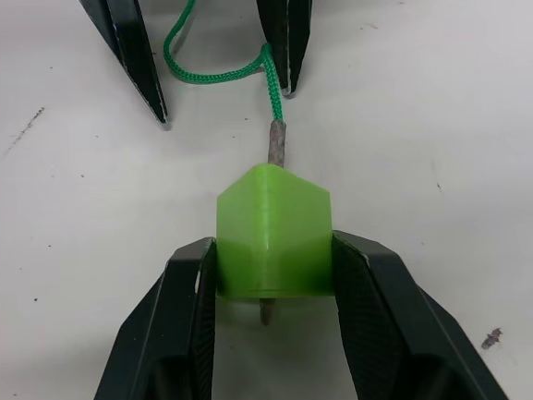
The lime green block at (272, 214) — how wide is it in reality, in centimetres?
3.0 centimetres
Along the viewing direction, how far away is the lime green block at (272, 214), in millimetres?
82 millimetres
